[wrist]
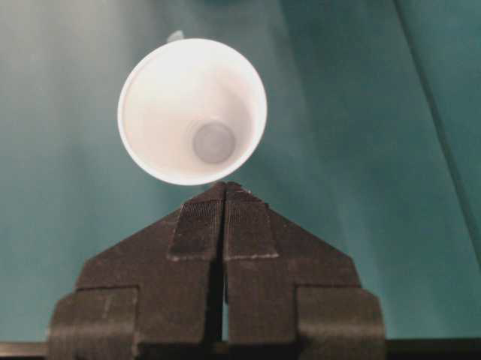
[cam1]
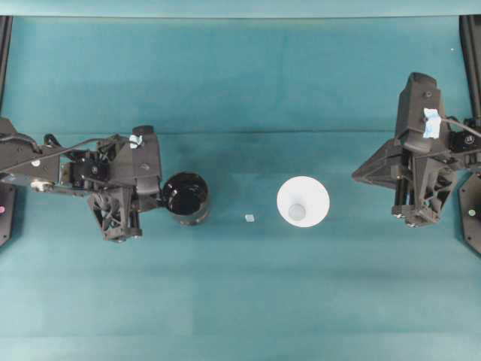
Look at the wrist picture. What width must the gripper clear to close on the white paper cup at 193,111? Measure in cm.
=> About 8 centimeters
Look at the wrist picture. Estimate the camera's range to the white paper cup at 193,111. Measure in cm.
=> About 32 centimeters
